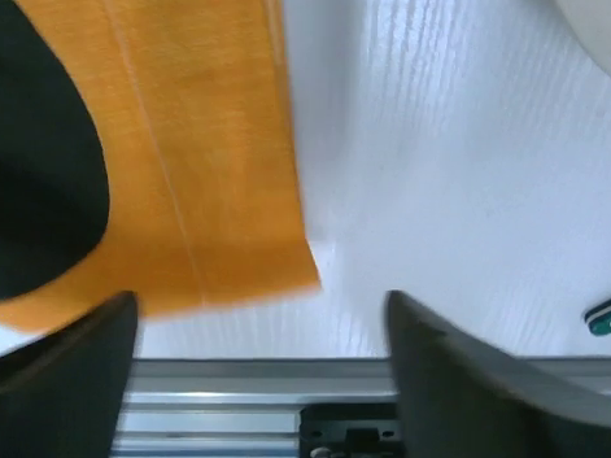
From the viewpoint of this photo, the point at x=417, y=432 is 118 mm away.
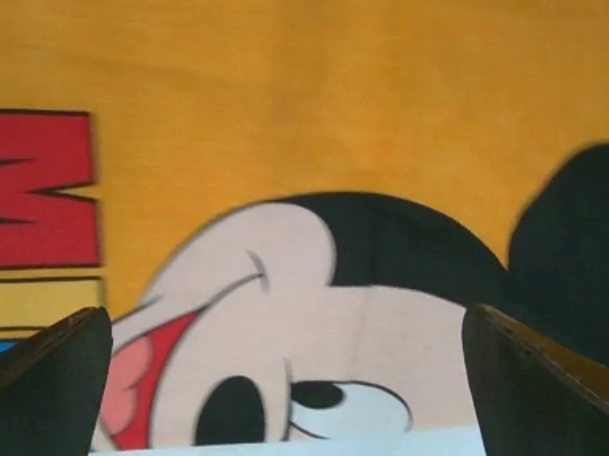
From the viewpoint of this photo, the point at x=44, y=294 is 297 mm away.
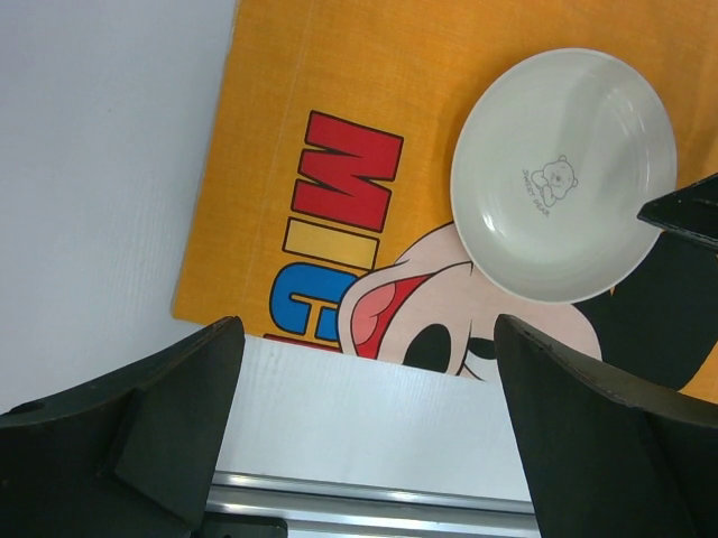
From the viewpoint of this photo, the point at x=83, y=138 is 300 mm away.
